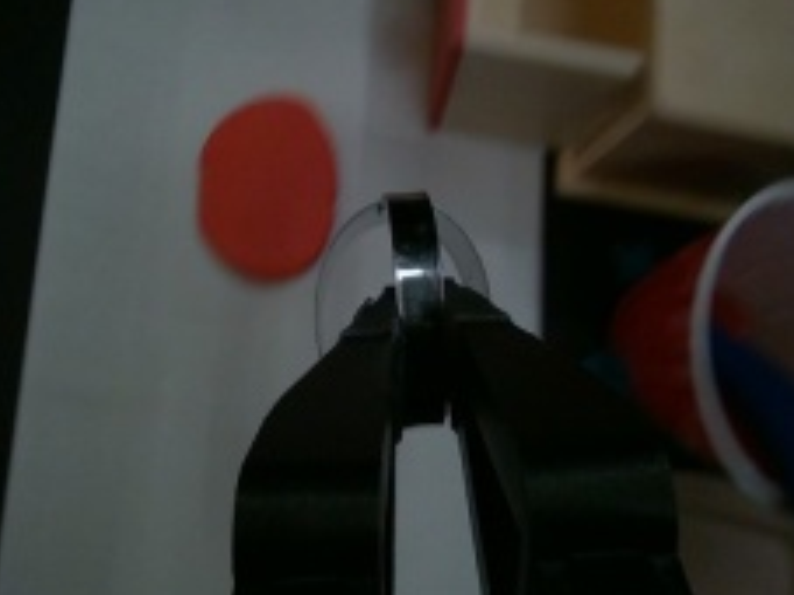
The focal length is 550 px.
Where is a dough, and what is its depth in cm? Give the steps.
Position in the image: (267, 176)
Edges: (202, 183), (335, 193)
Span in pixels = √((335 − 202)² + (193 − 183)²) = 133 px
Real span ≈ 6.9 cm
Depth = focal length × real span / span in pixels = 550 × 6.9 / 133 = 28.5 cm
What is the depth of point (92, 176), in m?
0.283
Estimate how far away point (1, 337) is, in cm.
26.9
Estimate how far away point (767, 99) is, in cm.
22.7
